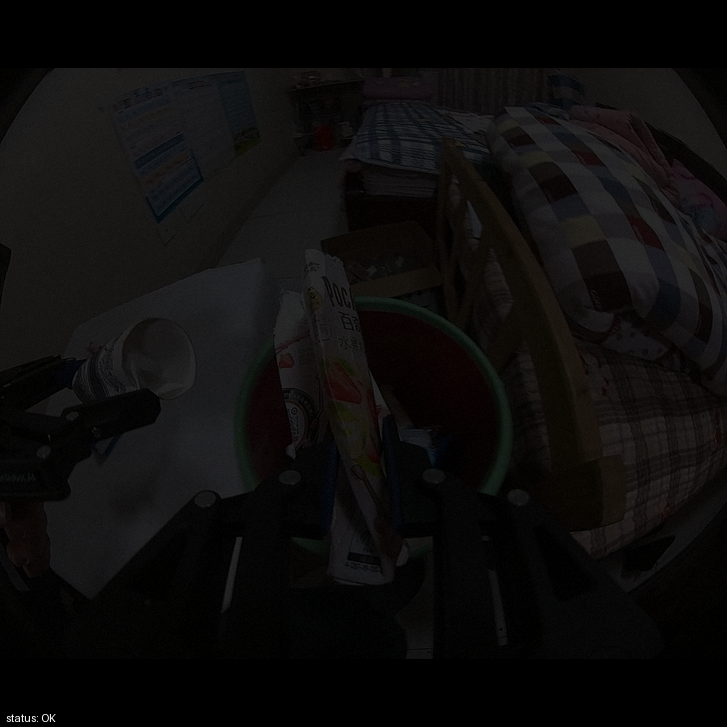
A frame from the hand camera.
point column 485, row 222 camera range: 13.1 inches
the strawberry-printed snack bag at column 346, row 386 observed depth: 4.3 inches
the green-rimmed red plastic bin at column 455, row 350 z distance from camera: 10.6 inches
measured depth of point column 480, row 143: 26.0 inches
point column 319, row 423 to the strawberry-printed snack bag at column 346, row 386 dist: 1.5 inches
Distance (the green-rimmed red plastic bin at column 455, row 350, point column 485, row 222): 8.1 inches
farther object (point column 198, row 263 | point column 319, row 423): Point column 198, row 263
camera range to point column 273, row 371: 10.6 inches
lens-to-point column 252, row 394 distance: 9.5 inches
